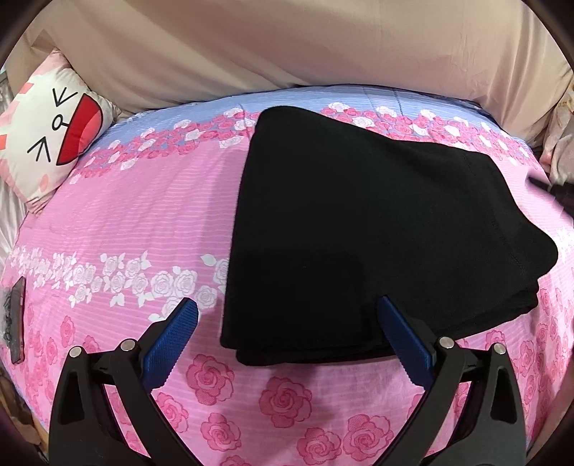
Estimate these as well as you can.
Q: The point at (299, 90) — depth, in cm? Just the number.
A: 37.6
Q: Looking at this photo, would you say the point at (367, 335) is nearer to the camera than the point at (298, 276)?
A: Yes
Q: Where along the depth axis is the point at (359, 314), counting from the camera, in cm? Just the number.
A: 11.7
